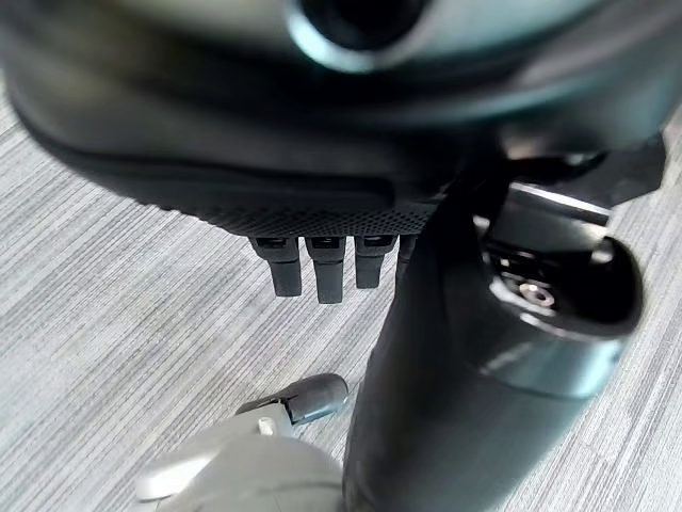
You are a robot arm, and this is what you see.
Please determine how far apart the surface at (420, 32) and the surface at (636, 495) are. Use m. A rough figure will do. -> 0.95m
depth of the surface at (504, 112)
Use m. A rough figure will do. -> 0.05m
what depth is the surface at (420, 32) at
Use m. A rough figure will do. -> 0.04m
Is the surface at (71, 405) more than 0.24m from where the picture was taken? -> yes
